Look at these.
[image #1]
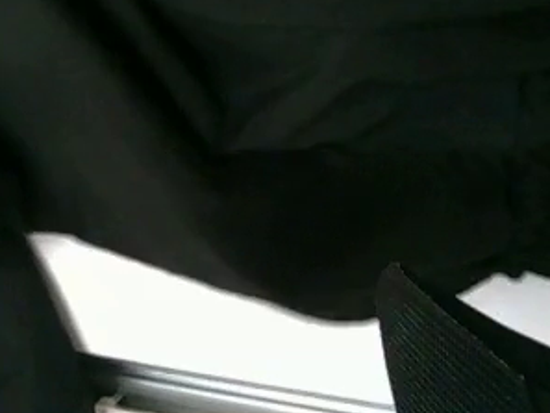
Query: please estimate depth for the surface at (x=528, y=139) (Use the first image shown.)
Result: 21.6 cm
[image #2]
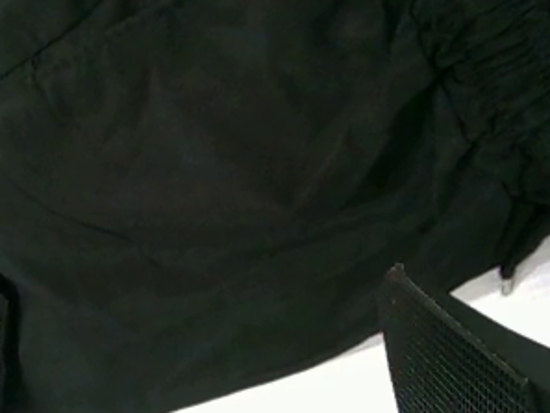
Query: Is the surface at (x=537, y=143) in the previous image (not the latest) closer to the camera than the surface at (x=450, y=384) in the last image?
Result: No
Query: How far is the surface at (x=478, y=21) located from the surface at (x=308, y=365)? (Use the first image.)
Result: 16.2 cm
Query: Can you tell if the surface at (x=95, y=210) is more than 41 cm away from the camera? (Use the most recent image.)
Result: No
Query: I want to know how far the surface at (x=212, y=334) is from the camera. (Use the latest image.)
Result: 33.3 cm
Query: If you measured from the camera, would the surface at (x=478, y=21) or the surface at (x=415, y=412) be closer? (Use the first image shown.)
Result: The surface at (x=415, y=412)
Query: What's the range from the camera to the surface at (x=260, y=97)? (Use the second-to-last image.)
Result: 22.3 cm
